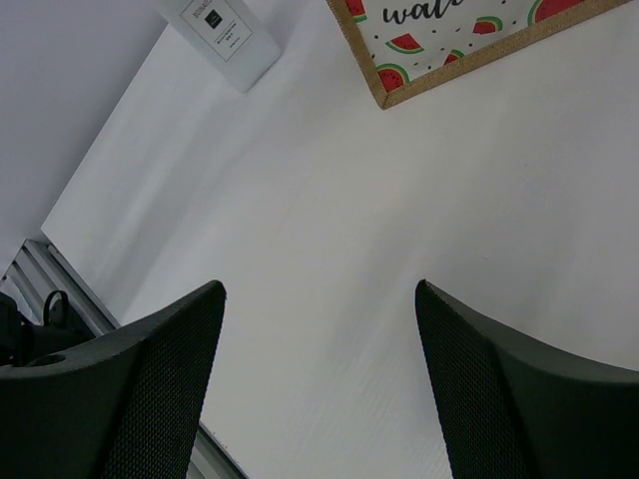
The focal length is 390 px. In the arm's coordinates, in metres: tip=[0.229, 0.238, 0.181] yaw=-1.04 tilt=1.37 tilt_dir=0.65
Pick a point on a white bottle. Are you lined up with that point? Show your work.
White bottle: pixel (223, 29)
Going straight down, the gripper lands at: (441, 355)
Gap right in the picture ≈ -0.165 m
Gap up in the picture ≈ 0.349 m
Picture right, in the arm's axes = (cos(yaw), sin(yaw)) = (cos(-1.04), sin(-1.04)) = (0.506, -0.862)
Picture up, in the arm's axes = (-sin(yaw), cos(yaw)) = (0.862, 0.506)
Move = gap right · picture right + gap up · picture up = -0.165 · (0.506, -0.862) + 0.349 · (0.862, 0.506) = (0.217, 0.319) m
Target = tip + move = (0.229, 0.238) + (0.217, 0.319) = (0.446, 0.557) m
Distance to move = √(0.217² + 0.319²) = 0.386 m
Lined up (within 0.02 m)? 0.386 ≥ 0.02, so no
